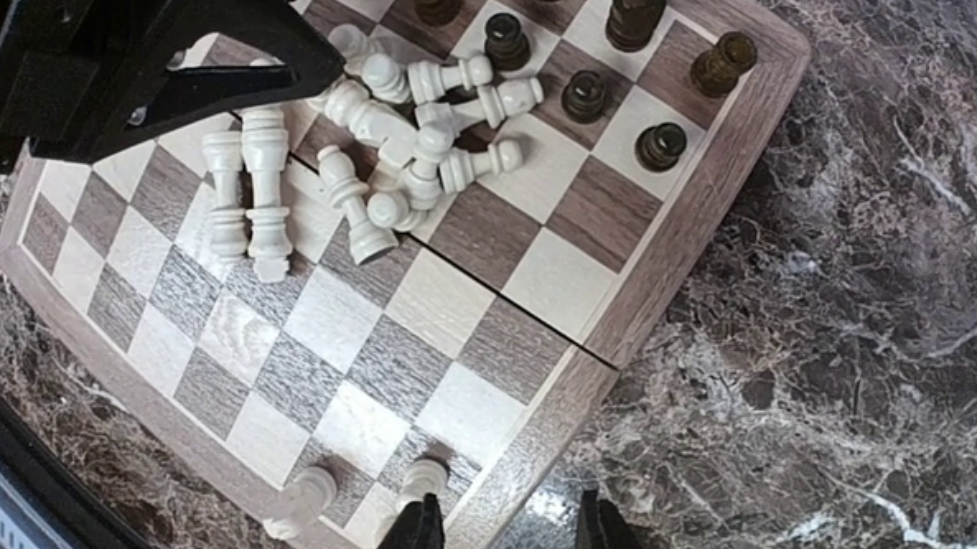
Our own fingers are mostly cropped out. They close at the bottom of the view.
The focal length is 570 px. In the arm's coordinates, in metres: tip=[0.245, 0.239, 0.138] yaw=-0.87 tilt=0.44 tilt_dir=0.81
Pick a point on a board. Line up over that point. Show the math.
Board: at (468, 348)
Where the gripper would land: (524, 385)
Error right in the image ≈ -0.020 m
Error up in the image ≈ 0.013 m
Image right, in the arm's axes = (cos(yaw), sin(yaw)) = (cos(-0.87), sin(-0.87)) = (0.645, -0.764)
Image up, in the arm's axes = (-sin(yaw), cos(yaw)) = (0.764, 0.645)
Move = error right × image right + error up × image up = -0.020 × (0.645, -0.764) + 0.013 × (0.764, 0.645) = (-0.003, 0.024) m
New position = tip + move = (0.245, 0.239) + (-0.003, 0.024) = (0.242, 0.263) m
Distance to move = √((-0.003)² + 0.024²) = 0.024 m
Already lined up (within 0.02 m)? 0.024 ≥ 0.02, so no
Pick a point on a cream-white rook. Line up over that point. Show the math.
Cream-white rook: at (223, 155)
Where the gripper would land: (524, 385)
Error right in the image ≈ -0.108 m
Error up in the image ≈ 0.082 m
Image right, in the arm's axes = (cos(yaw), sin(yaw)) = (cos(-0.87), sin(-0.87)) = (0.645, -0.764)
Image up, in the arm's axes = (-sin(yaw), cos(yaw)) = (0.764, 0.645)
Move = error right × image right + error up × image up = -0.108 × (0.645, -0.764) + 0.082 × (0.764, 0.645) = (-0.007, 0.135) m
New position = tip + move = (0.245, 0.239) + (-0.007, 0.135) = (0.238, 0.374) m
Distance to move = √((-0.007)² + 0.135²) = 0.135 m
Already lined up (within 0.02 m)? 0.135 ≥ 0.02, so no
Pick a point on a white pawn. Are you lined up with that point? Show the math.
White pawn: at (369, 241)
Where the gripper would land: (524, 385)
Error right in the image ≈ -0.050 m
Error up in the image ≈ 0.050 m
Image right, in the arm's axes = (cos(yaw), sin(yaw)) = (cos(-0.87), sin(-0.87)) = (0.645, -0.764)
Image up, in the arm's axes = (-sin(yaw), cos(yaw)) = (0.764, 0.645)
Move = error right × image right + error up × image up = -0.050 × (0.645, -0.764) + 0.050 × (0.764, 0.645) = (0.006, 0.070) m
New position = tip + move = (0.245, 0.239) + (0.006, 0.070) = (0.251, 0.309) m
Distance to move = √(0.006² + 0.070²) = 0.070 m
Lined up (within 0.02 m)? 0.070 ≥ 0.02, so no
